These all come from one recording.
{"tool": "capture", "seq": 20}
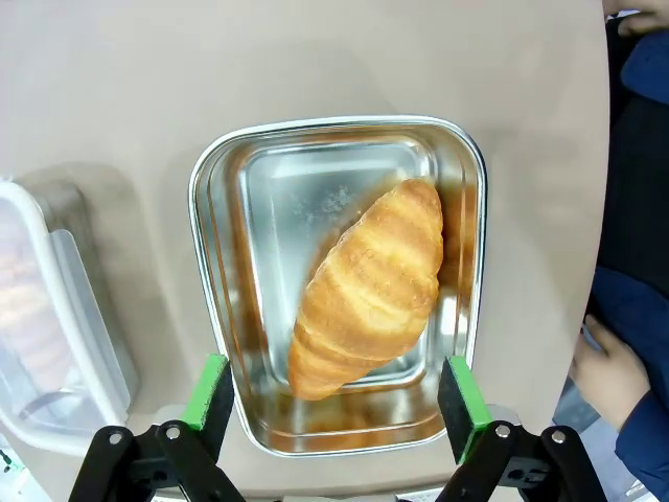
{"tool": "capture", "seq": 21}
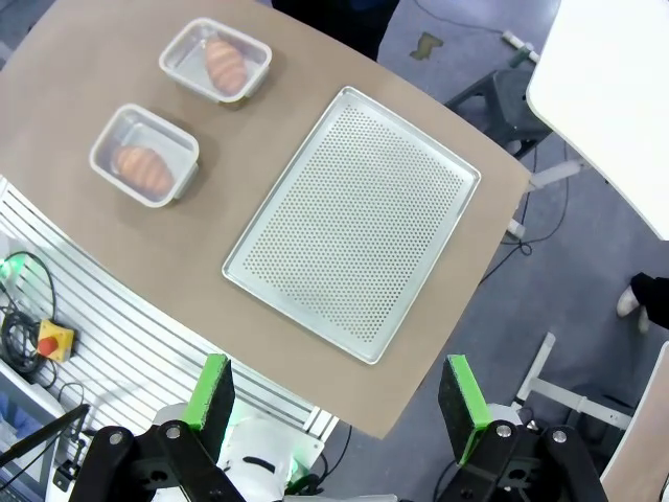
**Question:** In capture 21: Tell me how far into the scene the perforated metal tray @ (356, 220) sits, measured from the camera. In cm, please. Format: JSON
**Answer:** {"value_cm": 64.7}

